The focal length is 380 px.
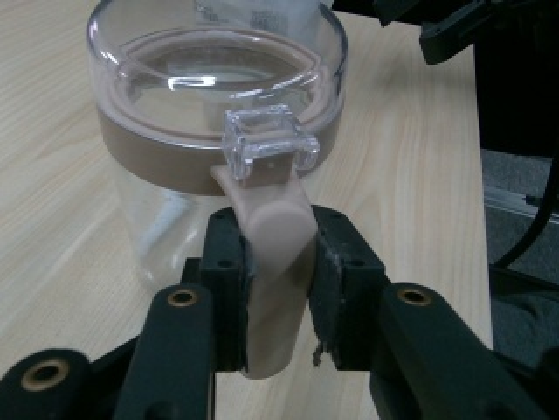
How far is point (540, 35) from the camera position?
0.32 meters

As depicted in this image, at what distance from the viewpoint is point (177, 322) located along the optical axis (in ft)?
0.20

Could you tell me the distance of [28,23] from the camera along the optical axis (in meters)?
0.36

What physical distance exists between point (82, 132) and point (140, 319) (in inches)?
5.92

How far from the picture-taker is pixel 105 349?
14.6cm

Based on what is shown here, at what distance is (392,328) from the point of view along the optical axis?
0.218 feet

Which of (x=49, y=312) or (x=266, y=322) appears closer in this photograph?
(x=266, y=322)

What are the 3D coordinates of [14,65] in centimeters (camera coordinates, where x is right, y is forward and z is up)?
(-22.2, 29.6, 12.1)

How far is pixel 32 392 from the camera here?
5.0 centimetres

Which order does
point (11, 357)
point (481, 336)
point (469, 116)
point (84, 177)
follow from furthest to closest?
point (469, 116) > point (84, 177) > point (481, 336) > point (11, 357)

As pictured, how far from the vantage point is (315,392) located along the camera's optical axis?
0.15 m

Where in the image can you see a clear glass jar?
(215, 139)

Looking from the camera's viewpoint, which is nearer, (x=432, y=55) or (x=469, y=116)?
(x=432, y=55)

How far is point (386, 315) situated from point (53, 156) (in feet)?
0.74

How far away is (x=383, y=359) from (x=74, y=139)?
23.6 centimetres

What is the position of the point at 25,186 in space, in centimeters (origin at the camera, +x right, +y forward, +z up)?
(-14.5, 20.2, 1.3)

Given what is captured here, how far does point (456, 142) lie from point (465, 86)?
93 millimetres

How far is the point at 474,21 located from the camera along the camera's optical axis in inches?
10.78
